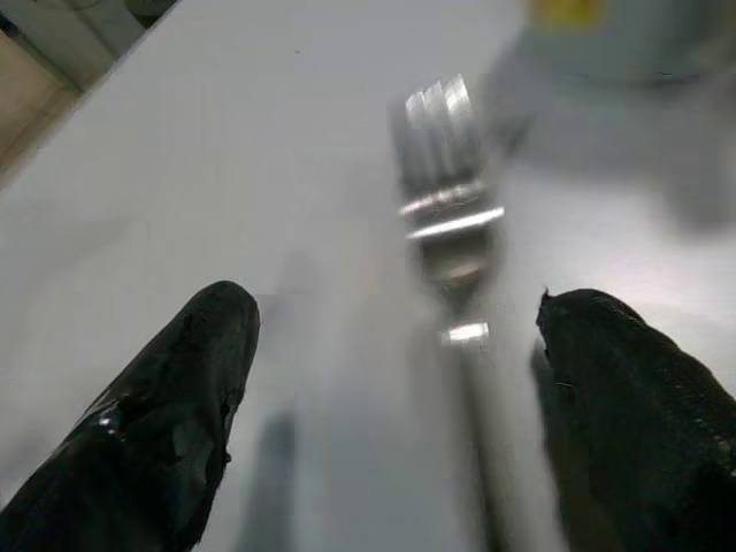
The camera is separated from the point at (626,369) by 73 millimeters.
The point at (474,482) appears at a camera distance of 100 millimeters.
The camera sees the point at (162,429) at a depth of 64 millimeters.
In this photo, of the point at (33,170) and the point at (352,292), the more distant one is the point at (33,170).
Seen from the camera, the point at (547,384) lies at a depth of 103 millimeters.
